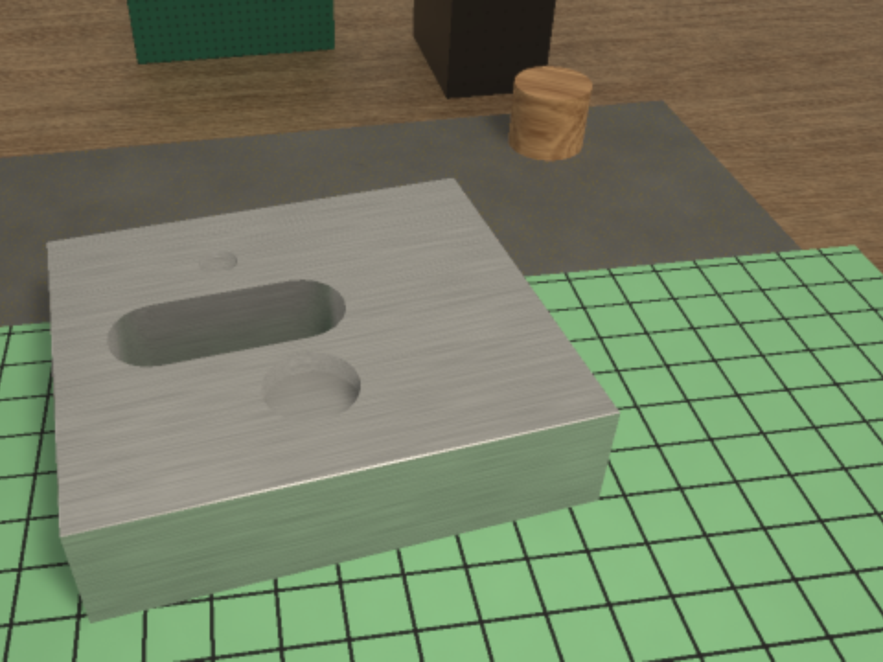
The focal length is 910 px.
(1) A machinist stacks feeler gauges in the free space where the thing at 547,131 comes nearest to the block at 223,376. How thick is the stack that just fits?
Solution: 12.5 cm
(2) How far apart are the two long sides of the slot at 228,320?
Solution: 4.0 cm
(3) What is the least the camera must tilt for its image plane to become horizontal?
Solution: 50 degrees
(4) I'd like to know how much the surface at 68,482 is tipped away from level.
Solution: 1 degree
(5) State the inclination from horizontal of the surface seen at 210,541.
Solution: 90 degrees
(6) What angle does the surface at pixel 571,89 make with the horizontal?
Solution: 2 degrees
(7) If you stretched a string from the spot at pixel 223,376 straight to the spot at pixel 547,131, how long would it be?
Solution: 30.6 cm
